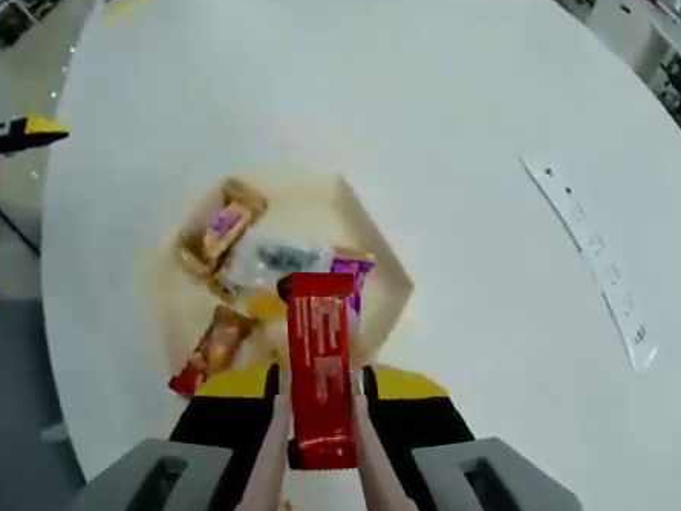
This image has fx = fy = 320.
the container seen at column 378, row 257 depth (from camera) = 0.263 m
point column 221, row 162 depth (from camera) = 0.319 m
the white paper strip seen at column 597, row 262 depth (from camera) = 0.283 m
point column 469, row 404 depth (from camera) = 0.240 m
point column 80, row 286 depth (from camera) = 0.266 m
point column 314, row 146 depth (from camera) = 0.327 m
